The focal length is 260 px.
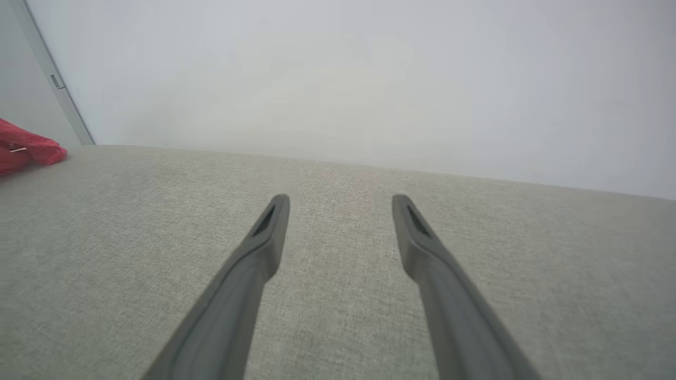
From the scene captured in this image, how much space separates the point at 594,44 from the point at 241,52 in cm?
58.1

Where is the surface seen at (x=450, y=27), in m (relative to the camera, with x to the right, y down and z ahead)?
(0.175, -0.246, 0.390)

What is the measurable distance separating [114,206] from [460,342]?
34.1cm

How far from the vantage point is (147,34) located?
1.738 feet

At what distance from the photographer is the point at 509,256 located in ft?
0.644

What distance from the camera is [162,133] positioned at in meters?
0.658

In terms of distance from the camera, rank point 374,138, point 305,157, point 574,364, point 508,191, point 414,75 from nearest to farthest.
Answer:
point 574,364 < point 508,191 < point 414,75 < point 374,138 < point 305,157

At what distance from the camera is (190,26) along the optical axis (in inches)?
19.66

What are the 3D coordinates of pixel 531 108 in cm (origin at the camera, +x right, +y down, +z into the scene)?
(31.7, -12.8, 41.2)

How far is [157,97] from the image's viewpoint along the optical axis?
60.6 centimetres

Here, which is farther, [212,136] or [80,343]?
[212,136]

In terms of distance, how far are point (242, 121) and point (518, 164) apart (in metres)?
0.557

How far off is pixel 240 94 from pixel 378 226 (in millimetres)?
457

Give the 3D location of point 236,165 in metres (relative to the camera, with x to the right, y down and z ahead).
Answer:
(-0.141, -0.030, 0.363)

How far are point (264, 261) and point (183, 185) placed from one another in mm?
276

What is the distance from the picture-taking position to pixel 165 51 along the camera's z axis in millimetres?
540

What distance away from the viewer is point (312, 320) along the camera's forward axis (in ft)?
0.509

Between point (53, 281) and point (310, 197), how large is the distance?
0.712 feet

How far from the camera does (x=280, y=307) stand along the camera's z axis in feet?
0.534

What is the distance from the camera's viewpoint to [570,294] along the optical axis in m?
0.166

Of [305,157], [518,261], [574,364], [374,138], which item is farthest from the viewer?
[305,157]

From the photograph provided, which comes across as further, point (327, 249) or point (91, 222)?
point (91, 222)
